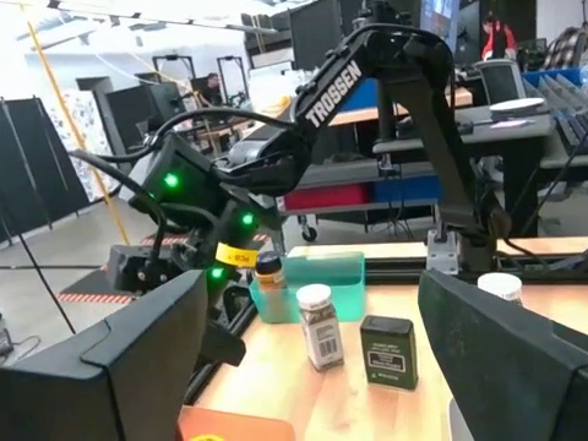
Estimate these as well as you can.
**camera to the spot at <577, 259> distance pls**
~0.614m

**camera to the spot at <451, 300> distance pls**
~0.091m

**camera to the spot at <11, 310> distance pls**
~2.892m

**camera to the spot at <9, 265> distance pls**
~3.878m

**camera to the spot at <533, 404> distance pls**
~0.067m

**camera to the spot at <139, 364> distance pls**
~0.066m

